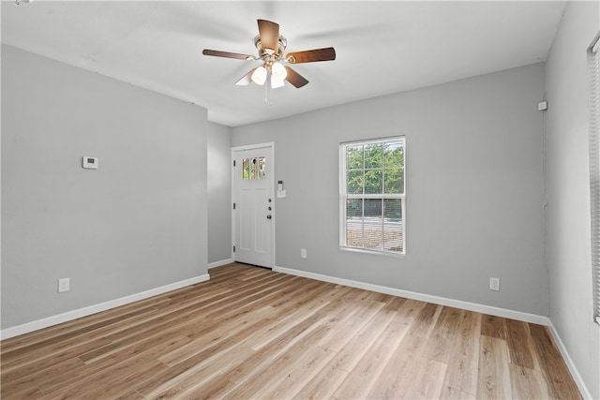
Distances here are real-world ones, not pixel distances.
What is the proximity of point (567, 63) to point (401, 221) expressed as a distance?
2.13m

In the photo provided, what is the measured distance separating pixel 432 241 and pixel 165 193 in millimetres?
3451

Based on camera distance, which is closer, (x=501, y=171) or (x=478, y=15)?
(x=478, y=15)

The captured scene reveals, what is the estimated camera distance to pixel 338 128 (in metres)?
4.11

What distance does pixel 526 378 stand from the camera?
194 cm

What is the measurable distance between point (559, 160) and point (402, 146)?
1.59 meters

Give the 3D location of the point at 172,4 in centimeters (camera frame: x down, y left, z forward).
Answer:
(-138, 90, 199)

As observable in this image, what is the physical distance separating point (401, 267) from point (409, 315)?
699 millimetres

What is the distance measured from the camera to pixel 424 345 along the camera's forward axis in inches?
94.0

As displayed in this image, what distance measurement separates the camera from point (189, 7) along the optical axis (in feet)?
6.61

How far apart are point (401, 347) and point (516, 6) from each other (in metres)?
2.73

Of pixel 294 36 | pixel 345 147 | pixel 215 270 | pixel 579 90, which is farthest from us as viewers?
pixel 215 270

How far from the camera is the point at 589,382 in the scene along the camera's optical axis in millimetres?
1682

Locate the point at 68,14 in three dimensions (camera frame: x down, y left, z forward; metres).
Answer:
(-1.40, 1.74, 2.12)

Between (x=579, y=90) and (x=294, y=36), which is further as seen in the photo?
(x=294, y=36)

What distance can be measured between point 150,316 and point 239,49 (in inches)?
112

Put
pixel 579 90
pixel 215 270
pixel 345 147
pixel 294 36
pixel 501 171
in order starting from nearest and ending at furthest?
1. pixel 579 90
2. pixel 294 36
3. pixel 501 171
4. pixel 345 147
5. pixel 215 270

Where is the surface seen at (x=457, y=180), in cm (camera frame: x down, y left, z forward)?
(-22, -179, 322)

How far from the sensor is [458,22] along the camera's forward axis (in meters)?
2.20

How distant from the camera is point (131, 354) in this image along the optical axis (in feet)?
7.42

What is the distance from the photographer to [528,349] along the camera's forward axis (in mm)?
2293

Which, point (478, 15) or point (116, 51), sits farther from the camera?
point (116, 51)

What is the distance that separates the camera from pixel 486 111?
3043 mm
